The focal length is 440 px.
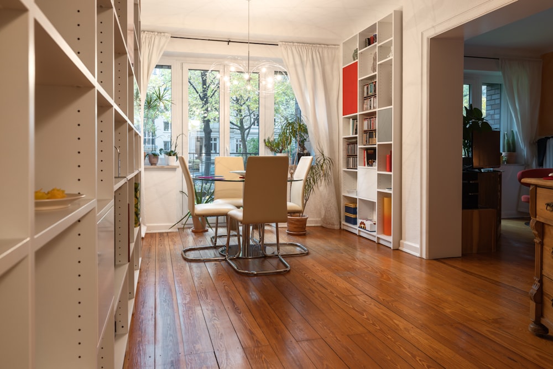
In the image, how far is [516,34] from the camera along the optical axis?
605cm

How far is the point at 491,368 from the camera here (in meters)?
1.99

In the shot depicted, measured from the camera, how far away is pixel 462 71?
4.23m

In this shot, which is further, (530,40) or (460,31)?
(530,40)

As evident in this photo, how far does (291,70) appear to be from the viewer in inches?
236

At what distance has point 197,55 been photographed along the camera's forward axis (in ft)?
19.7

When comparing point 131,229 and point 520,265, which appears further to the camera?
point 520,265

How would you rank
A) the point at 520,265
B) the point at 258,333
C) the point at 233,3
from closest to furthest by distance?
the point at 258,333
the point at 520,265
the point at 233,3

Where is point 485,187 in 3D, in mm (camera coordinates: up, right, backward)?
(-30, 2237, -4691)

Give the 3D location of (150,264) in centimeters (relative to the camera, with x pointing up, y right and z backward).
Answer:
(-72, -114, -395)

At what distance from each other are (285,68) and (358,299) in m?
3.82

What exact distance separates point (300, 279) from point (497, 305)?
140 centimetres

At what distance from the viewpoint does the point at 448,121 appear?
4.22m

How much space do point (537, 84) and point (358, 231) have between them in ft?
13.3

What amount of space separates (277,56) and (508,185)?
14.1 feet

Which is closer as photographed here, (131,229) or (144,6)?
(131,229)

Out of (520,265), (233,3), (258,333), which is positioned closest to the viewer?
(258,333)

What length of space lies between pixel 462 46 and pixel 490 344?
2987 mm

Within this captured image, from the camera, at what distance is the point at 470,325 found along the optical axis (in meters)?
2.52

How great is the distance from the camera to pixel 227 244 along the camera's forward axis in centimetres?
415

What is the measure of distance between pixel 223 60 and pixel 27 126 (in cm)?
573

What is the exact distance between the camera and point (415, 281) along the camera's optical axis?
11.2 ft

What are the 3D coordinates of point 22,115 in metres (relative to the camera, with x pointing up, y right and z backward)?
(0.09, -0.34, -0.59)
